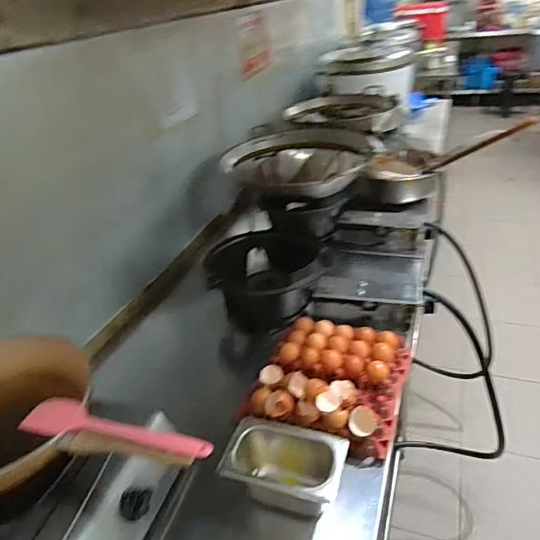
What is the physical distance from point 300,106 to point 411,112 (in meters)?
0.937

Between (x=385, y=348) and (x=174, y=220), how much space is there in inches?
29.41

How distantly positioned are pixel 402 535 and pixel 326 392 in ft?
3.034

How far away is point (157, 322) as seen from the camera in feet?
4.089

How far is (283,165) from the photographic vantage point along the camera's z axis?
233.2 centimetres

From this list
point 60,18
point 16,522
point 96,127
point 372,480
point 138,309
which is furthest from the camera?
point 138,309

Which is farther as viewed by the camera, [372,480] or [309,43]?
[309,43]

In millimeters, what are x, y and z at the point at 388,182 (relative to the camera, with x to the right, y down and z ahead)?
(417, -307, 1605)

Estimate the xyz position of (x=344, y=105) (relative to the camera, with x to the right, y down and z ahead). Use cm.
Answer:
(34.6, -76.1, 211.7)

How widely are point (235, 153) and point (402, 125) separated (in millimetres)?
1473

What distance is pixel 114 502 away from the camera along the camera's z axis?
2.168 ft

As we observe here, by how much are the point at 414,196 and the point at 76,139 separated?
43.84 inches

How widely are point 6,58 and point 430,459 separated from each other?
1.752m

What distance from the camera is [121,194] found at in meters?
1.179

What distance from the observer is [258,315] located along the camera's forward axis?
1.157 meters

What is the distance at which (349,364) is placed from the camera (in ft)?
2.963

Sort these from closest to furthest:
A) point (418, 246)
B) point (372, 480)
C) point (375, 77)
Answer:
1. point (372, 480)
2. point (418, 246)
3. point (375, 77)

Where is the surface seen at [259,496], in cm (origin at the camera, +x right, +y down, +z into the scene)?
(-1.6, 35.5, 71.8)

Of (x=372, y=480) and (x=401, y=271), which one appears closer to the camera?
(x=372, y=480)

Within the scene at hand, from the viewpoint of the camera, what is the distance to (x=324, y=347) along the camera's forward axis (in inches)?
37.44

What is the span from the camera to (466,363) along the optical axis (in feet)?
6.076

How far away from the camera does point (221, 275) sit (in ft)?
3.942

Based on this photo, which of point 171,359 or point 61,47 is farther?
point 171,359
